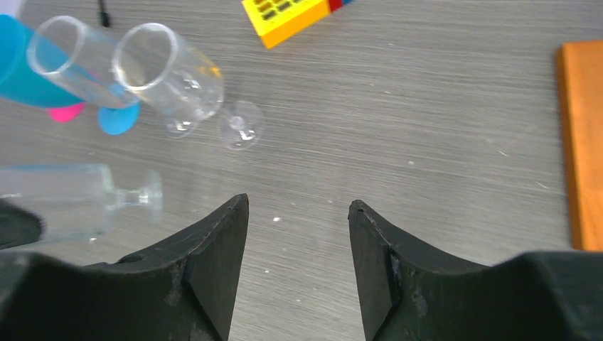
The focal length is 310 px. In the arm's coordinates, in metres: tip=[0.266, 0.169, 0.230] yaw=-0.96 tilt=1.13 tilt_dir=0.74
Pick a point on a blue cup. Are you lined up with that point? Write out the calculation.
Blue cup: at (25, 88)
Where the gripper would land if lowered straight down: (348, 227)
Gap right in the picture ≈ -0.316 m
Gap up in the picture ≈ 0.138 m
Picture right, in the arm's axes = (cos(yaw), sin(yaw)) = (cos(-0.96), sin(-0.96)) = (0.574, -0.819)
Picture up, in the arm's axes = (-sin(yaw), cos(yaw)) = (0.819, 0.574)
Move = gap right × picture right + gap up × picture up = -0.316 × (0.574, -0.819) + 0.138 × (0.819, 0.574) = (-0.068, 0.338) m
Target = tip + move = (0.266, 0.169) + (-0.068, 0.338) = (0.198, 0.507) m
Length of the move = √((-0.068)² + 0.338²) = 0.345 m
Lined up (within 0.02 m)? 0.345 ≥ 0.02, so no
